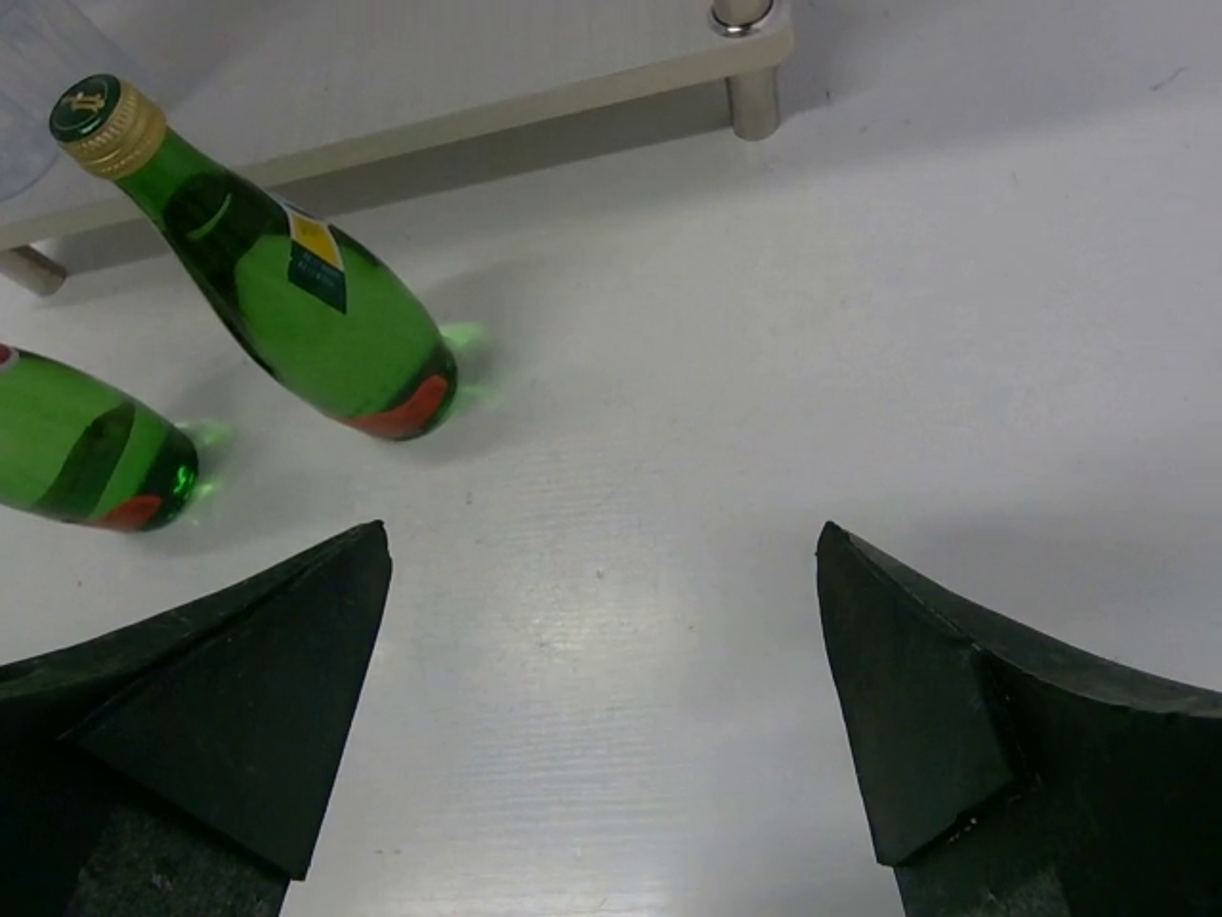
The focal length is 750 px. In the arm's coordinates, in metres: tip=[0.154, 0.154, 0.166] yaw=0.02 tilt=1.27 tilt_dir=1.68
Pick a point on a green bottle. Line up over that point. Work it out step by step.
Green bottle: at (319, 314)
Spot straight below the gripper: (727, 649)
Offset right in the image ≈ -0.131 m
Offset up in the image ≈ 0.113 m
Image right, in the arm's axes = (cos(yaw), sin(yaw)) = (cos(0.02), sin(0.02)) = (1.000, 0.020)
Image up, in the arm's axes = (-sin(yaw), cos(yaw)) = (-0.020, 1.000)
Move = offset right × image right + offset up × image up = -0.131 × (1.000, 0.020) + 0.113 × (-0.020, 1.000) = (-0.133, 0.110) m
Goal = tip + move = (0.154, 0.154) + (-0.133, 0.110) = (0.021, 0.264) m
Length of the move = √((-0.133)² + 0.110²) = 0.173 m
Lined up before the move (within 0.02 m)? 0.173 ≥ 0.02, so no
